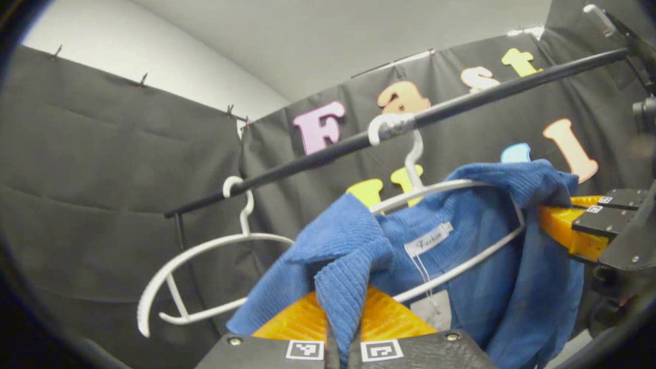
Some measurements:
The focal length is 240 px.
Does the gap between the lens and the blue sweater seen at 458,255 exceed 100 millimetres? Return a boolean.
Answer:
true
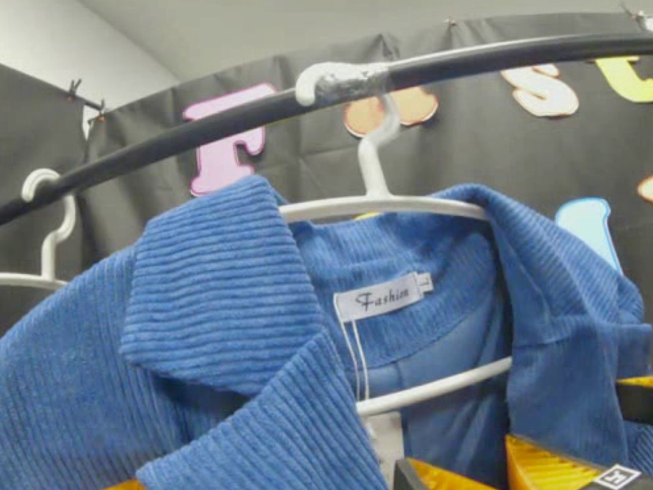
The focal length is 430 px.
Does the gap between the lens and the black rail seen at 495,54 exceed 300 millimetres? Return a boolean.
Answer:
false
